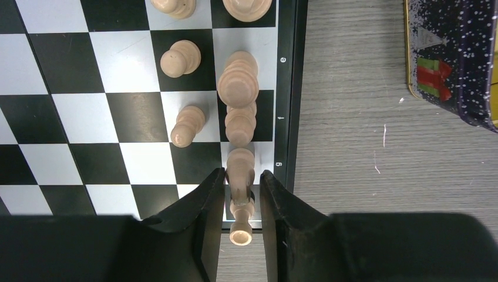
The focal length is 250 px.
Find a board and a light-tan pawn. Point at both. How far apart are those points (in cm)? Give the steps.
Board: at (92, 161), depth: about 16.3 cm
Light-tan pawn: at (191, 118), depth: about 13.5 cm
Offset in the image plane: about 7.5 cm
Depth offset = 16.3 - 13.5 = 2.8 cm
Distance = sqrt(offset in the image plane^2 + depth offset^2) = sqrt(7.5^2 + 2.8^2) = 8.0 cm
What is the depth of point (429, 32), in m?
0.120
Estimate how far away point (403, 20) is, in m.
0.138
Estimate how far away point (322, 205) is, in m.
0.197
